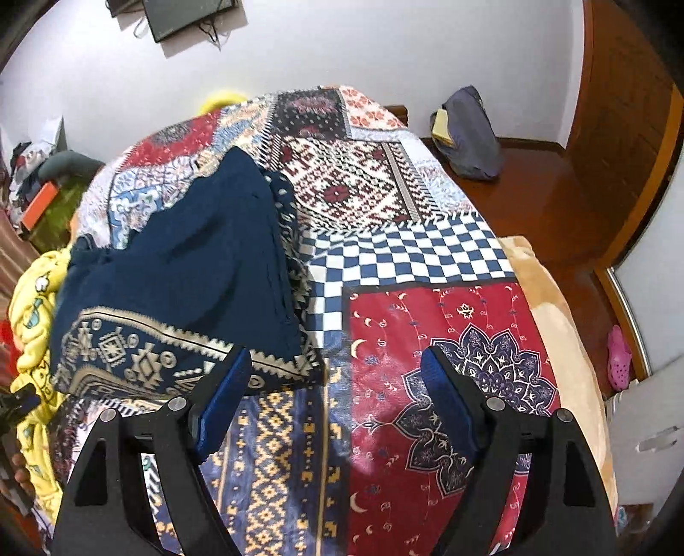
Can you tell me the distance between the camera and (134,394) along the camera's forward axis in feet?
0.550

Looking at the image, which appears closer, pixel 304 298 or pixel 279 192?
pixel 304 298

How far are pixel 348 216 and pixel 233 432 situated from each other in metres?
0.262

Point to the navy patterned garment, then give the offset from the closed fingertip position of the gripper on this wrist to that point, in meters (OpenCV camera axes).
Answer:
[193, 274], offset (-0.114, -0.044, 0.061)

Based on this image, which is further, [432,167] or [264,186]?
[432,167]

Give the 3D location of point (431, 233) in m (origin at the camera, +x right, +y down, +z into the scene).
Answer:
(0.104, -0.052, 0.261)

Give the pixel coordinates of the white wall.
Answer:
[385,47]

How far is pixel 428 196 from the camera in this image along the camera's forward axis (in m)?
0.305

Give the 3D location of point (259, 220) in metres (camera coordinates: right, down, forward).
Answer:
(-0.059, -0.051, 0.203)

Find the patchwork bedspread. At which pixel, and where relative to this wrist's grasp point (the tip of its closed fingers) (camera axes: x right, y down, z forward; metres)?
(428, 325), offset (0.069, -0.005, 0.054)

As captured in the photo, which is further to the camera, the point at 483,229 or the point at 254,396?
the point at 483,229

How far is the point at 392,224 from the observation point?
0.928ft

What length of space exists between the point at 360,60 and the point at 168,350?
4.232 ft

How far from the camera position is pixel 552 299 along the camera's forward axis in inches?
7.50

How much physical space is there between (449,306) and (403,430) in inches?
3.94

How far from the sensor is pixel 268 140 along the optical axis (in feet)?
1.191

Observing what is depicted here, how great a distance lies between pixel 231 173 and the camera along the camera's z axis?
9.39 inches

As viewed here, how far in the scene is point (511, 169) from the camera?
1098 millimetres

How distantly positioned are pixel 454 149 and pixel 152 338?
1290mm

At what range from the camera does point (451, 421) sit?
75 mm
